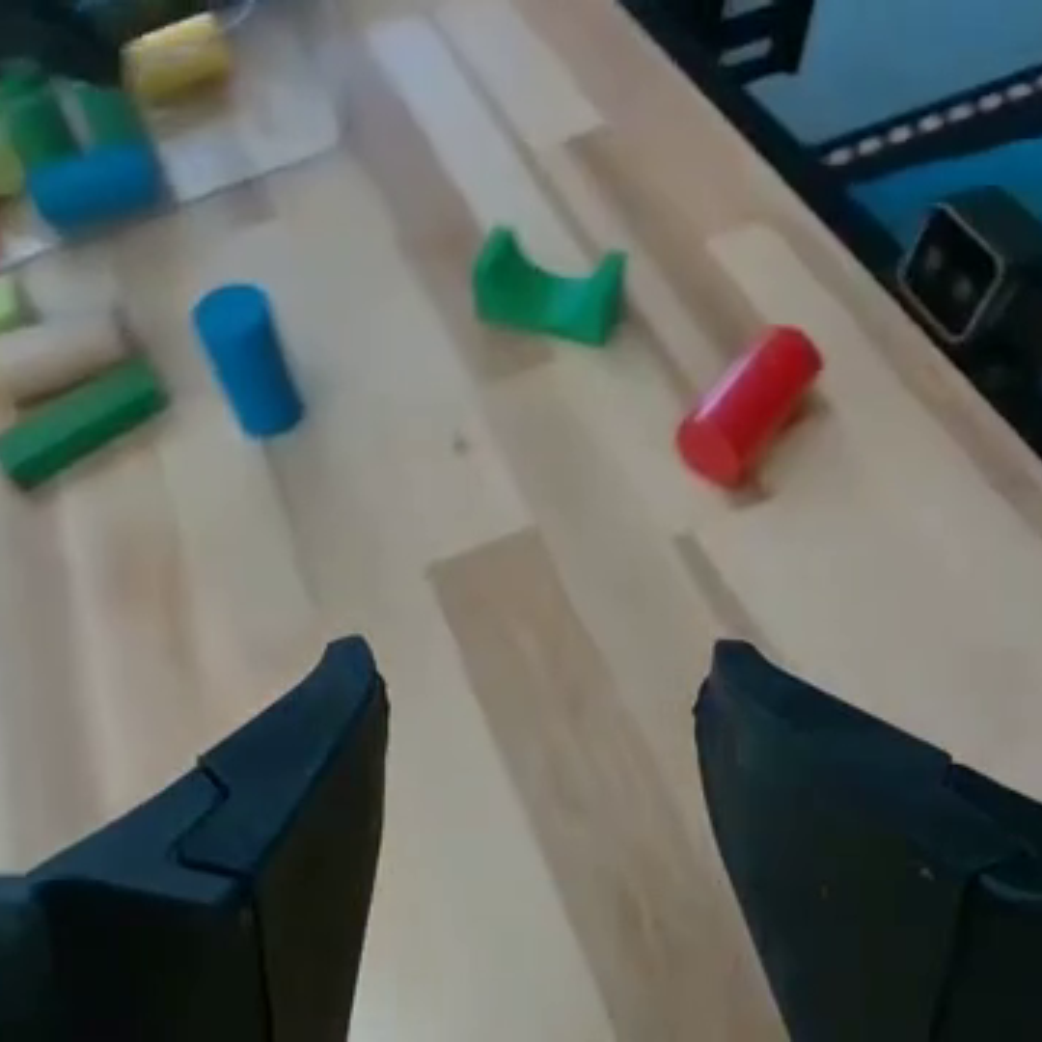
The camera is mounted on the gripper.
**Question:** Across the image, toward the tan cylinder seen at column 41, row 360, which way does the blue cylinder seen at column 233, row 319 need to go? Left or right?
1. right
2. left
**Answer:** 2.

**Question:** Down or up in the picture: which way must the blue block seen at column 99, row 186 go to end up at the tan cylinder seen at column 41, row 360?
1. up
2. down
**Answer:** 2.

**Question:** In this wrist photo, which way must the blue block seen at column 99, row 186 be shifted sideways to sit at the horizontal centre?
1. left
2. right
**Answer:** 2.

